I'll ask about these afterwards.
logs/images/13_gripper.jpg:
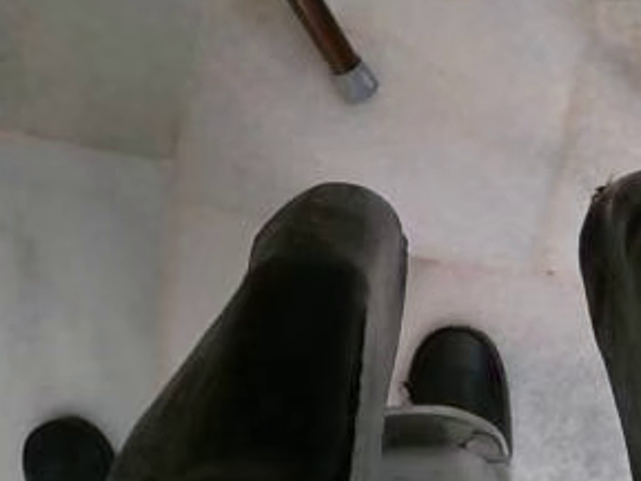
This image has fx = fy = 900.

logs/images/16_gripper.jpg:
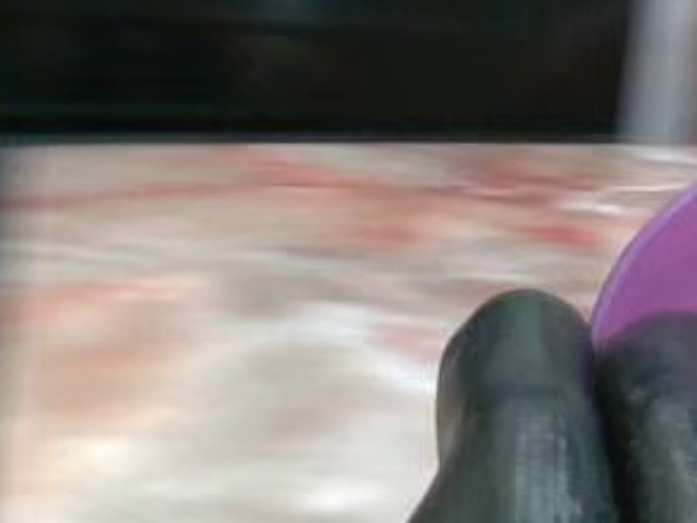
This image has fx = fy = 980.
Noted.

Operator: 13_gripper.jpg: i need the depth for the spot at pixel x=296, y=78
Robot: Approximately 67.4 centimeters.
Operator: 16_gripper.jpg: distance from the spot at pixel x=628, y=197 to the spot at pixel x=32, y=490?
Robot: My estimate is 56.2 centimeters.
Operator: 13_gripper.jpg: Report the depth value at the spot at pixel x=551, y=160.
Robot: 63.2 centimeters from the camera.
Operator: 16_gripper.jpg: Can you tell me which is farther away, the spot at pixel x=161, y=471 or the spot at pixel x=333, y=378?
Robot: The spot at pixel x=333, y=378 is farther.
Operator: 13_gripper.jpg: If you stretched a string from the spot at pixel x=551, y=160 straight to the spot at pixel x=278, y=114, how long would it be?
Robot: Approximately 20.0 centimeters.
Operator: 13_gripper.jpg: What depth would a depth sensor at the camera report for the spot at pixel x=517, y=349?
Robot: The camera is 63.4 centimeters from the spot at pixel x=517, y=349.
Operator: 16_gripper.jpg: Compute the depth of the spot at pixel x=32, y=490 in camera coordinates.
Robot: Its depth is about 37.8 centimeters.
